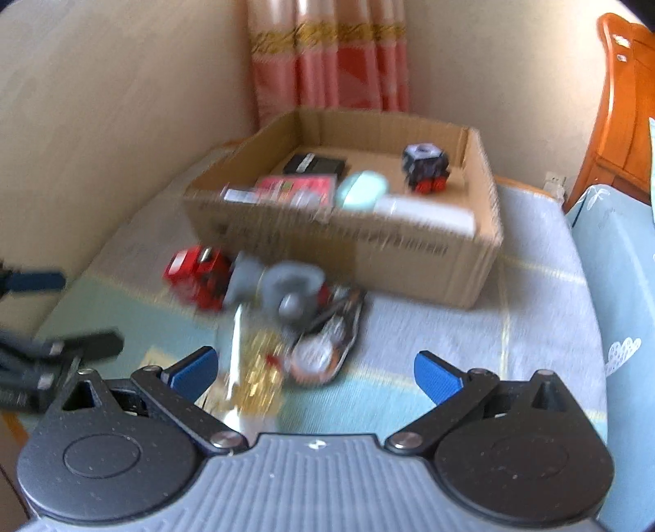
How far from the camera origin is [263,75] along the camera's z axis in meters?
0.475

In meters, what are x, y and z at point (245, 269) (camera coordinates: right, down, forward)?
(-0.052, -0.008, 0.220)

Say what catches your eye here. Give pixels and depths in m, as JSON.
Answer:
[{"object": "flat packet", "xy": [328, 348], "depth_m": 0.204}]

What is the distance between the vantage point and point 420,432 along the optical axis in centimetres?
5.8

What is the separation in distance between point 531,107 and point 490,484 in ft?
3.770

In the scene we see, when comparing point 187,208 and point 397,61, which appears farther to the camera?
point 397,61

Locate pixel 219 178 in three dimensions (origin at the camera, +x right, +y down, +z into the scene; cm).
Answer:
(-9.4, -9.9, 27.4)

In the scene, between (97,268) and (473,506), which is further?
(97,268)

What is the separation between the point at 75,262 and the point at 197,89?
326 mm

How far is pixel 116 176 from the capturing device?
12.69 inches

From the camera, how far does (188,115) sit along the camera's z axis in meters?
0.406

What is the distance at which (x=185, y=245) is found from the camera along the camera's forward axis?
0.992 ft

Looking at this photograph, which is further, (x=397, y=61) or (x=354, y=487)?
(x=397, y=61)

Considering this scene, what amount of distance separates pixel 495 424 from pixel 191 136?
52.0 centimetres

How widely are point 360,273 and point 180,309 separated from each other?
15.7 centimetres

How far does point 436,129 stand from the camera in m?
0.340

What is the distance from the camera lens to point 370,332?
223mm

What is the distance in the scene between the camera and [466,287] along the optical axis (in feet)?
0.664
